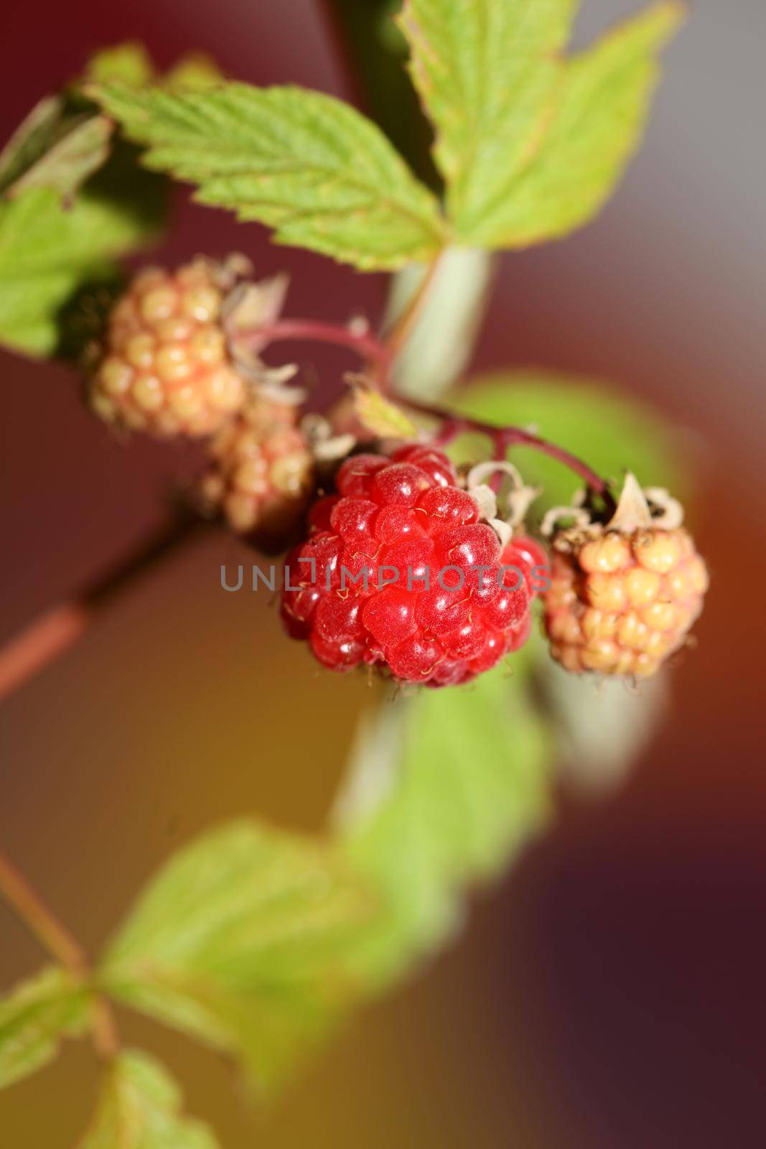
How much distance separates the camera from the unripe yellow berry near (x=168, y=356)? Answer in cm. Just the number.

11.5

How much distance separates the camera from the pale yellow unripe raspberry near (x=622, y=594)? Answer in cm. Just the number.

10.5

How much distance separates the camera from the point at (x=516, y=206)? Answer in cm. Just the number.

12.8

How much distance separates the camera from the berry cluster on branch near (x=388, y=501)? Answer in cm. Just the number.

10.0

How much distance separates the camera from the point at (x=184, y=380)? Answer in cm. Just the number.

11.6

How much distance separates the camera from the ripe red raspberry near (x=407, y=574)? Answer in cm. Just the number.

10.0

